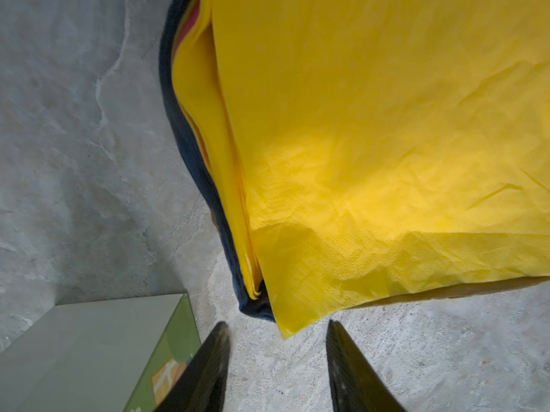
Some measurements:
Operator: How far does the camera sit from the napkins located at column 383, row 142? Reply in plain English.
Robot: Approximately 11.2 cm.
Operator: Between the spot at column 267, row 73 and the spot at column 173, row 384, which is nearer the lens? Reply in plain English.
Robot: Should be the spot at column 267, row 73.
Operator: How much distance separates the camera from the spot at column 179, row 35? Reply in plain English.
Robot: It's roughly 8.7 cm from the lens.
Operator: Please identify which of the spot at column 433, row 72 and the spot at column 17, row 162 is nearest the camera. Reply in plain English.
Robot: I'd say the spot at column 433, row 72.
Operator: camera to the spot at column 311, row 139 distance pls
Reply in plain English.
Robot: Somewhere near 11.1 cm.
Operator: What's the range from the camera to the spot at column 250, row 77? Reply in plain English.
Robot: That's 10.1 cm.
